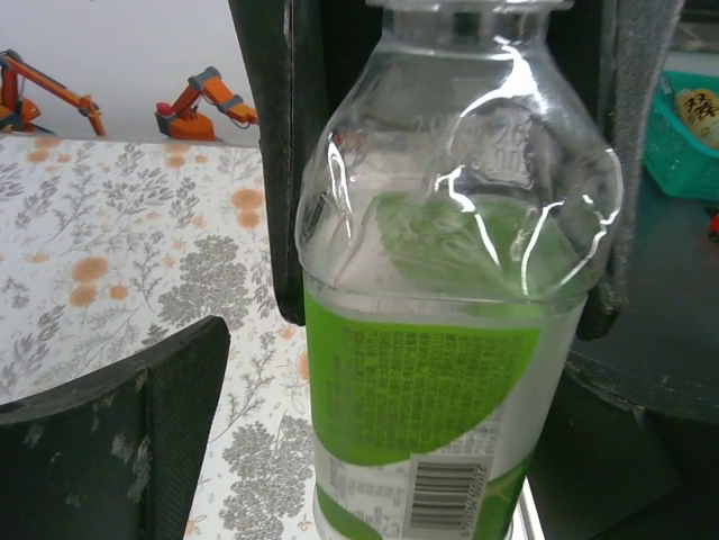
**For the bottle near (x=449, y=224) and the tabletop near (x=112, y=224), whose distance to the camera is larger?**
tabletop

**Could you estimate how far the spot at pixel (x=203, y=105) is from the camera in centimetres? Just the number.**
72.8

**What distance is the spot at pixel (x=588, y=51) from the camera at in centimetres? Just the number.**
8.6

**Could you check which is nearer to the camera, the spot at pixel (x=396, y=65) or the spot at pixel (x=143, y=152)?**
spot at pixel (x=396, y=65)

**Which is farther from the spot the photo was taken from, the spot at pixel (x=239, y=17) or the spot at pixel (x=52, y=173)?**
spot at pixel (x=52, y=173)

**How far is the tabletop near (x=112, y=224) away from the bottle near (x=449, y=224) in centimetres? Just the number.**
61.3

